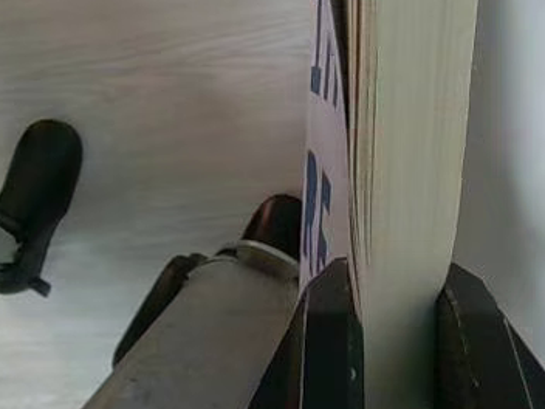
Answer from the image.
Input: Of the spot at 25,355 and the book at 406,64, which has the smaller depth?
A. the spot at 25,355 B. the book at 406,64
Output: B
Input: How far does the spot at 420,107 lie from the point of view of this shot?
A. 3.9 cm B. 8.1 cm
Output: B
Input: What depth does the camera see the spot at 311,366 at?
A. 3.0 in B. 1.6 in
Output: A
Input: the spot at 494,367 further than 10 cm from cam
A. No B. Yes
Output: A
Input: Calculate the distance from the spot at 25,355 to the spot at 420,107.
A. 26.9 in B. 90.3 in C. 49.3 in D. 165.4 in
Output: A
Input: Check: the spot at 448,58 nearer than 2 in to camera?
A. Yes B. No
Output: B
